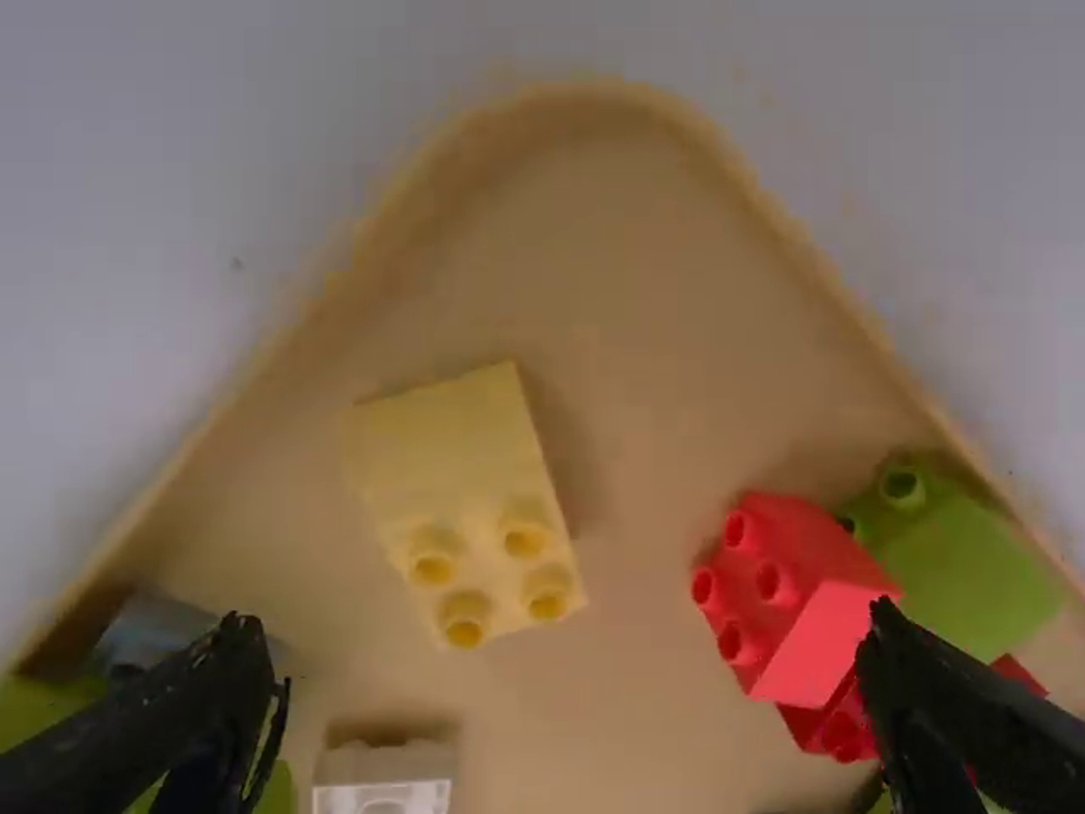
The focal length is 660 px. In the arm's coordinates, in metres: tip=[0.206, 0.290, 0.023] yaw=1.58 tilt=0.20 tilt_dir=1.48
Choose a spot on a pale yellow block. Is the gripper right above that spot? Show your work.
Pale yellow block: pixel (467, 499)
Where the gripper would land: (530, 541)
Error right in the picture: about -0.011 m
Error up in the picture: about 0.008 m
Picture right, in the arm's axes = (cos(yaw), sin(yaw)) = (cos(1.58), sin(1.58)) = (-0.009, 1.000)
Picture up, in the arm's axes = (-sin(yaw), cos(yaw)) = (-1.000, -0.009)
Move = error right * picture right + error up * picture up = -0.011 * (-0.009, 1.000) + 0.008 * (-1.000, -0.009) = (-0.008, -0.011) m
Goal = tip + move = (0.206, 0.290) + (-0.008, -0.011) = (0.198, 0.279) m
Length of the move = sqrt((-0.008)^2 + (-0.011)^2) = 0.014 m
Lined up (within 0.02 m)? 0.014 < 0.02, so yes
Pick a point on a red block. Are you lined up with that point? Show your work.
Red block: pixel (789, 594)
Where the gripper would land: (530, 541)
Error right in the picture: about 0.048 m
Error up in the picture: about -0.014 m
Picture right, in the arm's axes = (cos(yaw), sin(yaw)) = (cos(1.58), sin(1.58)) = (-0.009, 1.000)
Picture up, in the arm's axes = (-sin(yaw), cos(yaw)) = (-1.000, -0.009)
Move = error right * picture right + error up * picture up = 0.048 * (-0.009, 1.000) + (-0.014) * (-1.000, -0.009) = (0.014, 0.048) m
Goal = tip + move = (0.206, 0.290) + (0.014, 0.048) = (0.220, 0.338) m
Length of the move = sqrt(0.014^2 + 0.048^2) = 0.050 m
Lined up (within 0.02 m)? 0.050 >= 0.02, so no
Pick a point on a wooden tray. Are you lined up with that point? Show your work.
Wooden tray: pixel (645, 273)
Where the gripper would land: (530, 541)
Error right in the picture: about 0.025 m
Error up in the picture: about 0.041 m
Picture right, in the arm's axes = (cos(yaw), sin(yaw)) = (cos(1.58), sin(1.58)) = (-0.009, 1.000)
Picture up, in the arm's axes = (-sin(yaw), cos(yaw)) = (-1.000, -0.009)
Move = error right * picture right + error up * picture up = 0.025 * (-0.009, 1.000) + 0.041 * (-1.000, -0.009) = (-0.041, 0.025) m
Goal = tip + move = (0.206, 0.290) + (-0.041, 0.025) = (0.165, 0.315) m
Length of the move = sqrt((-0.041)^2 + 0.025^2) = 0.048 m
Lined up (within 0.02 m)? 0.048 >= 0.02, so no
